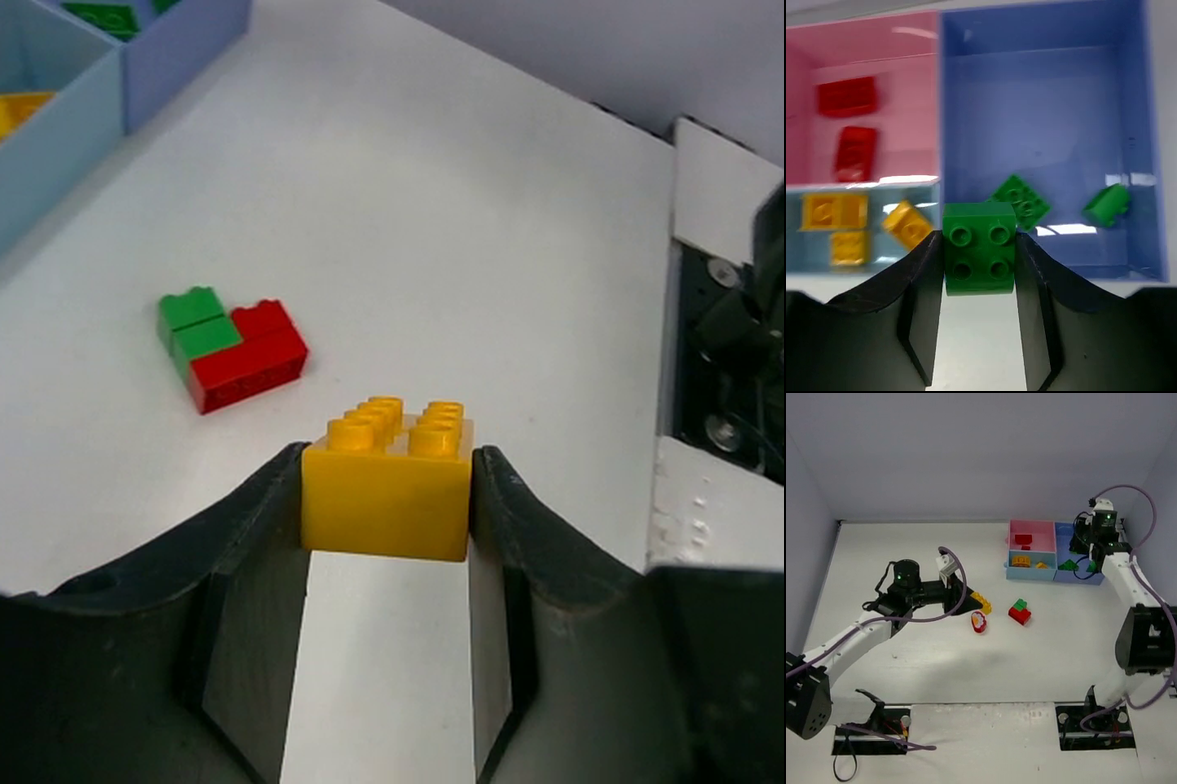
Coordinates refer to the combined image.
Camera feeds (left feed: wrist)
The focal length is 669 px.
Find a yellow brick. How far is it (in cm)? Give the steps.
Pixel: (384, 491)
Edge pixels: (302, 469), (469, 483)
Size in pixels = sqrt((469 - 302)**2 + (483 - 469)**2) = 168 px
Actual size ~ 3.0 cm
Depth = focal length * actual size / size in pixels = 669 * 3.0 / 168 = 11.9 cm
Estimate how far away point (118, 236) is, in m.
0.405
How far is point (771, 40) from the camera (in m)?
0.605
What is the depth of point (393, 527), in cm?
12.1
